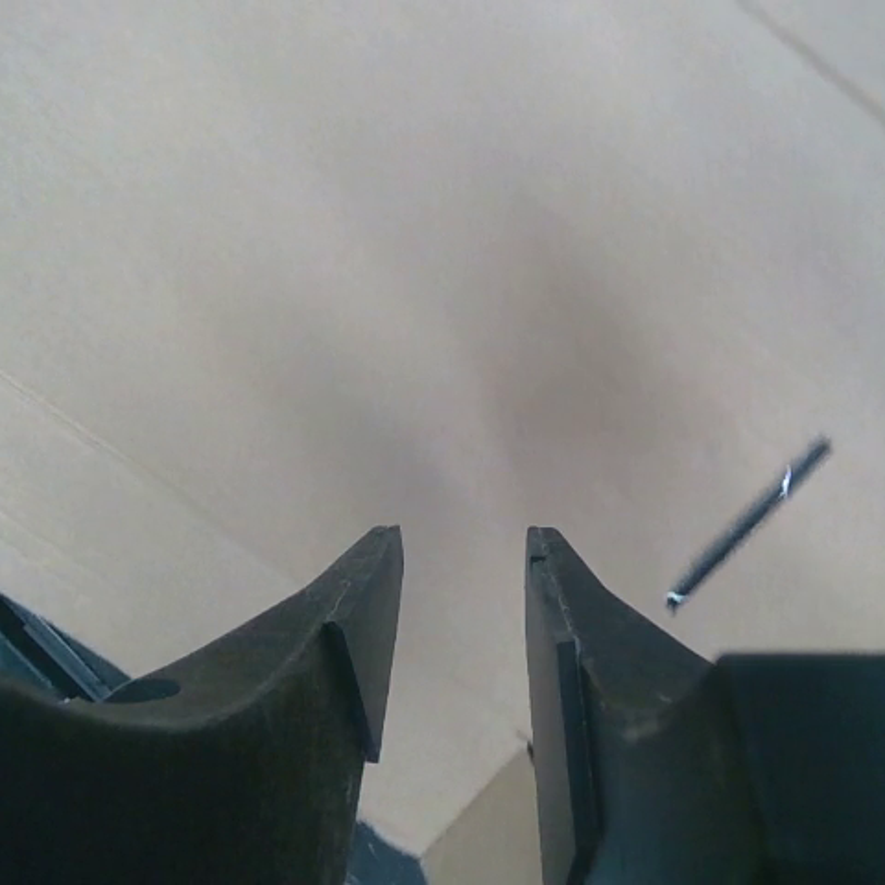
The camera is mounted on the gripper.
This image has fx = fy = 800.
Given the gripper's current pointing direction, how far ahead of the fingertips is the brown cardboard paper box @ (218, 281)?
Options: 3in | 1in
Answer: 3in
Which direction, left or right, aligns the end effector with the brown cardboard paper box @ (218, 281)?
Options: right | left
Answer: left
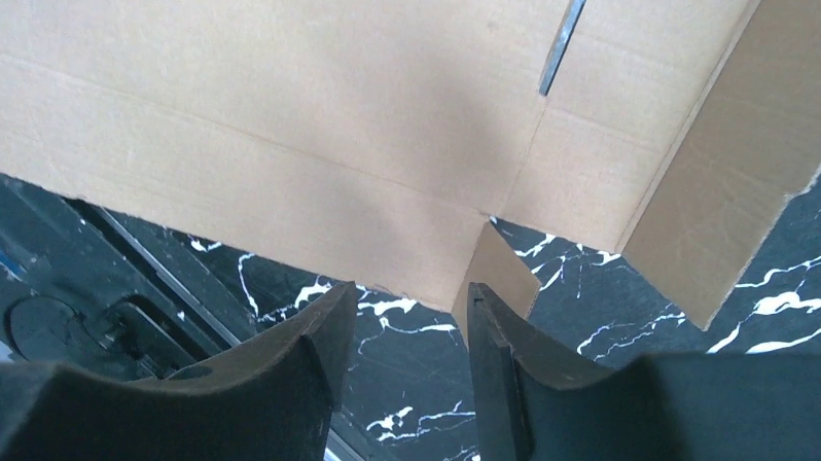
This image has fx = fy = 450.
Given the gripper's current pointing direction, how far ahead of the fingertips is the brown cardboard paper box @ (317, 126)?
Options: 17in | 4in | 8in | 36in
Answer: 4in
Which direction, left or right, aligns the end effector with the brown cardboard paper box @ (317, 126)?
Options: right | left
Answer: left
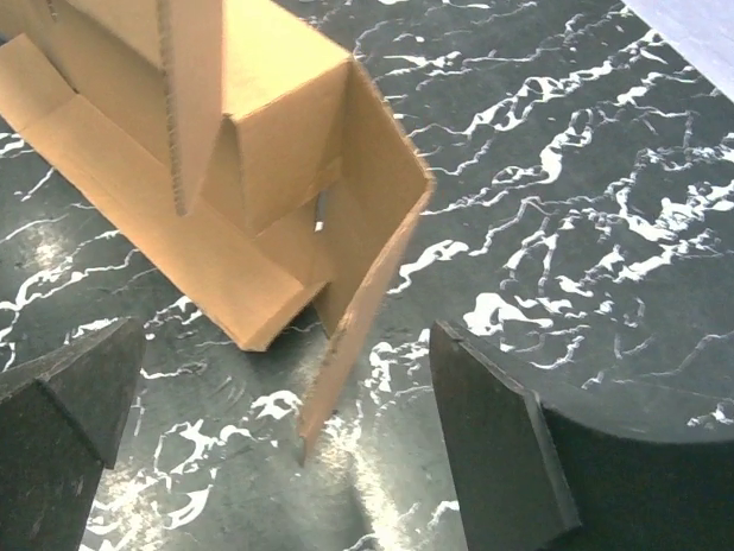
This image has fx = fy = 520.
Given the gripper's current pointing direction, how far ahead of the fingertips is the cardboard @ (209, 118)?
Options: 4in | 2in
Answer: 2in
Which direction, left or right, aligns the end effector with the cardboard @ (209, 118)?
Options: right | left
Answer: left
